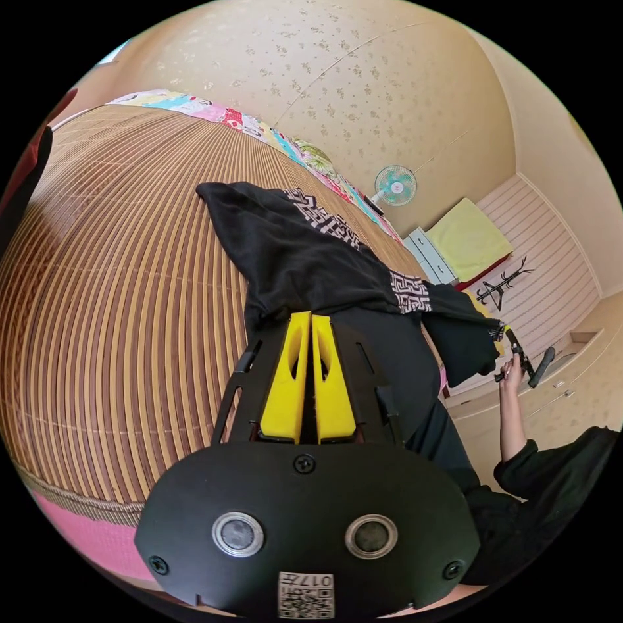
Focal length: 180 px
1. What distance is the point at (454, 222) from the camera at?
about 2.14 m
2. How far from the point at (260, 278) is the point at (454, 222)?
about 3.26 m
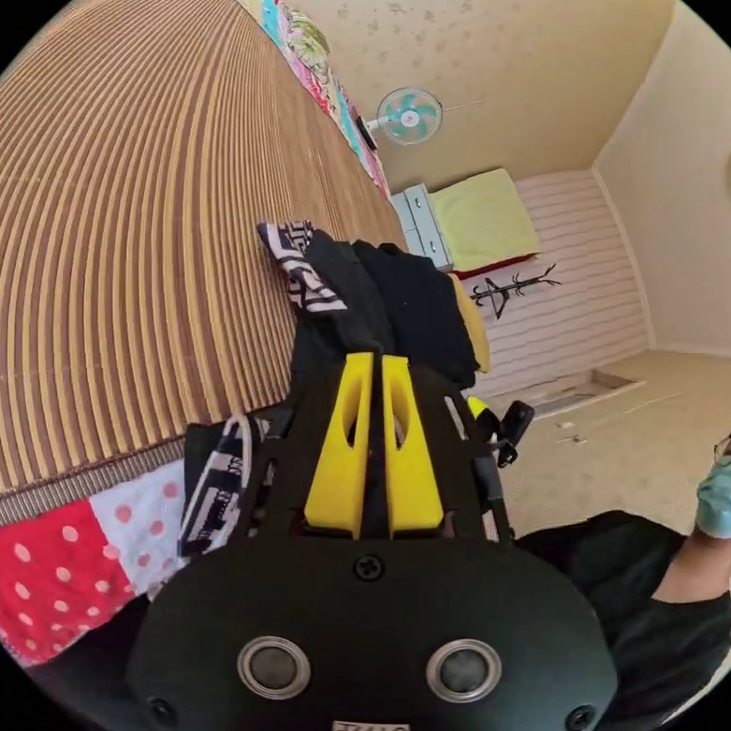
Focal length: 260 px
3. What distance is the point at (462, 211) from the camera at?
about 2.47 m
4. How far from the point at (544, 295) is the point at (470, 210)?
about 1.28 m
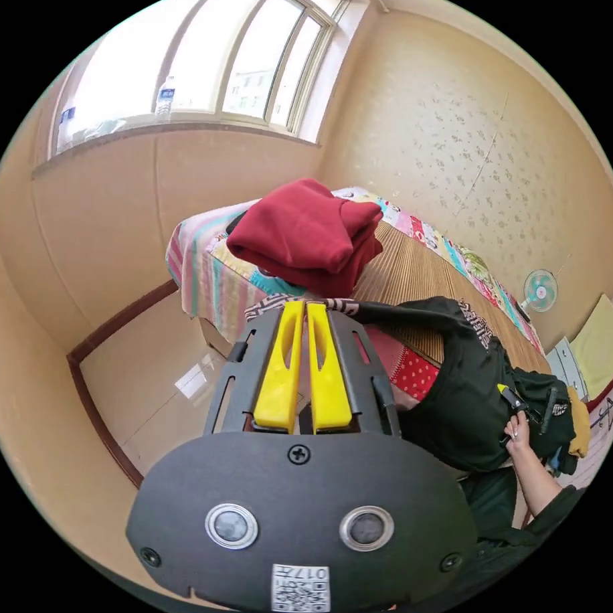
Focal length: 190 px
5. What distance is the point at (421, 184) from the camera at?
about 1.50 m
6. How far from the point at (426, 223) is the point at (369, 189)?
about 0.74 m
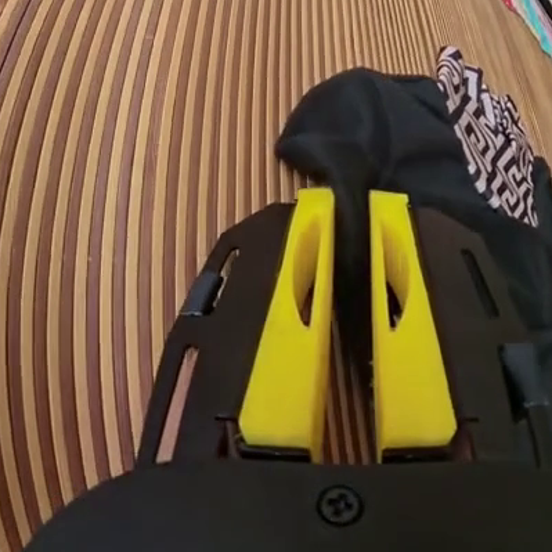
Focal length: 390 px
7. What distance is the point at (222, 4) from the camera at?
about 0.18 m
8. How far from the point at (234, 8) is the point at (122, 136)?
about 0.10 m
